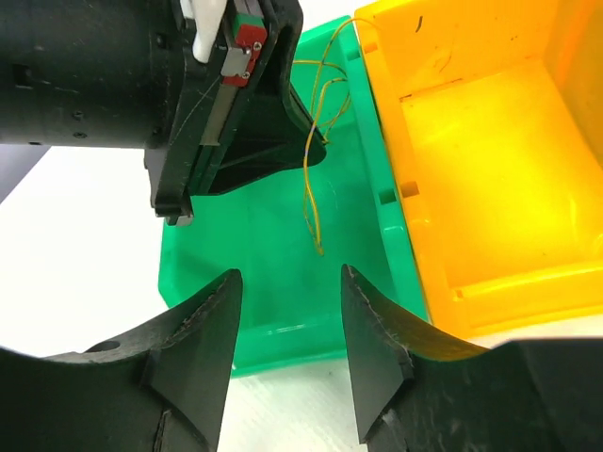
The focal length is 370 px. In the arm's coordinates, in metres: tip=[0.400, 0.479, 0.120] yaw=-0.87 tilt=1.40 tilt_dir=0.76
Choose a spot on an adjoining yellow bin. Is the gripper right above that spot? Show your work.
Adjoining yellow bin: pixel (488, 85)
Where the gripper would land: (322, 307)
Offset right in the picture ≈ 0.112 m
Offset up in the picture ≈ 0.147 m
Picture right, in the arm's axes = (cos(yaw), sin(yaw)) = (cos(-0.87), sin(-0.87)) = (0.645, -0.764)
Picture up, in the arm's axes = (-sin(yaw), cos(yaw)) = (0.764, 0.645)
Move = offset right × picture right + offset up × picture up = 0.112 × (0.645, -0.764) + 0.147 × (0.764, 0.645) = (0.185, 0.009) m
New position = tip + move = (0.400, 0.479) + (0.185, 0.009) = (0.585, 0.488) m
Length of the move = √(0.185² + 0.009²) = 0.185 m
Lined up (within 0.02 m)? 0.185 ≥ 0.02, so no
